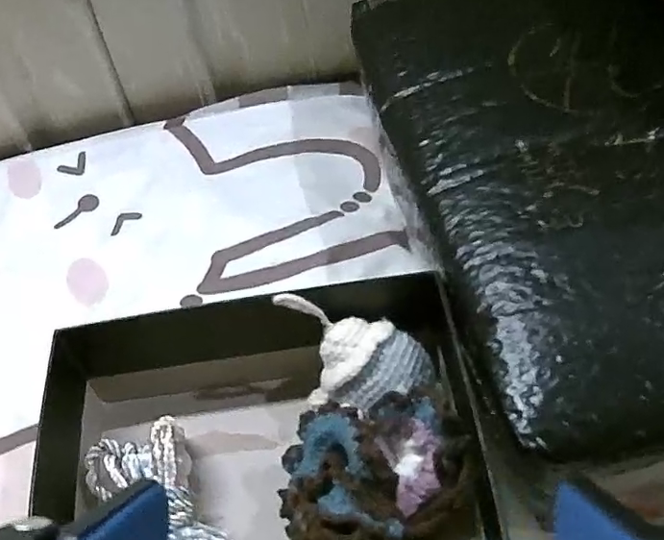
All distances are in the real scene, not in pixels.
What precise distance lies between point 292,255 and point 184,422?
0.439ft

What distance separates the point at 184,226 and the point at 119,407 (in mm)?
149

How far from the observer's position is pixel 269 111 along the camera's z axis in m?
0.569

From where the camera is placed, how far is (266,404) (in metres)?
0.396

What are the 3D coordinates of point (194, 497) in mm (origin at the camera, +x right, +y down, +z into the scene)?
(-74, 119, 359)

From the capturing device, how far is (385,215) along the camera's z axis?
47.7 cm

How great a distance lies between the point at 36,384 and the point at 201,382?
0.113m

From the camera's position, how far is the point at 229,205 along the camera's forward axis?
0.505 meters

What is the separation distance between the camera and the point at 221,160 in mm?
539

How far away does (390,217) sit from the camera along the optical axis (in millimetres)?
477

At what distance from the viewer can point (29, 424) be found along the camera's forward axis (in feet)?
1.315

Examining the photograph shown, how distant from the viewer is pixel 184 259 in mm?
475

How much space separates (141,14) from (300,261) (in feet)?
0.770

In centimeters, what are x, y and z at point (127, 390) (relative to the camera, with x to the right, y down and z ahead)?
(-12.2, 7.0, 40.9)
